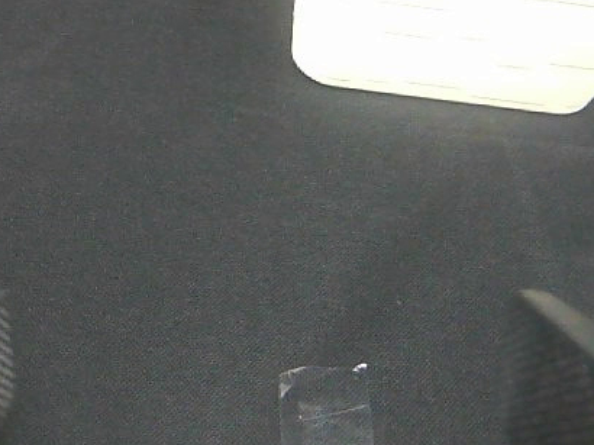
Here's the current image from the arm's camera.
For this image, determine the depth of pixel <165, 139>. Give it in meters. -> Close to 0.452 m.
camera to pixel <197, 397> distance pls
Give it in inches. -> About 14.4 in.
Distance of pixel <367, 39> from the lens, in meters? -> It's roughly 0.458 m from the lens.
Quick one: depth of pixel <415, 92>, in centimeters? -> About 49.8 cm.
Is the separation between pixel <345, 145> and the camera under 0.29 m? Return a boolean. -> false
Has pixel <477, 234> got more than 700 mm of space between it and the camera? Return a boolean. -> false
